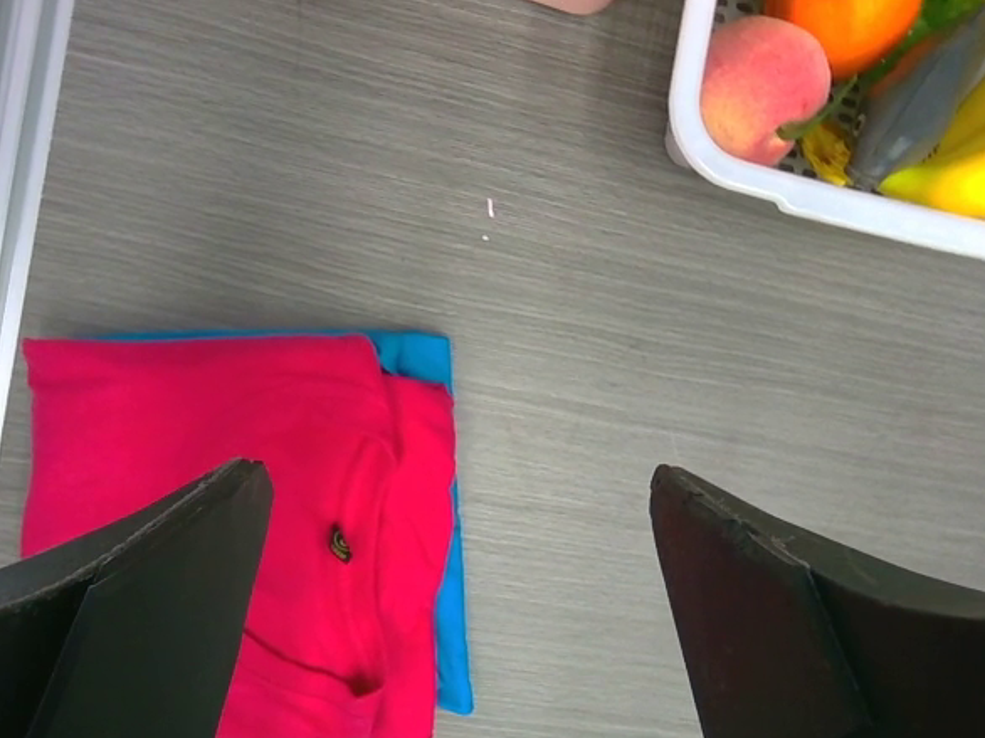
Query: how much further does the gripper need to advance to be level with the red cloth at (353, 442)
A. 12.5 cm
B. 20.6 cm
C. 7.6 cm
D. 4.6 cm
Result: A
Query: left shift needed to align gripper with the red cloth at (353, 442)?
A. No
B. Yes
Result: B
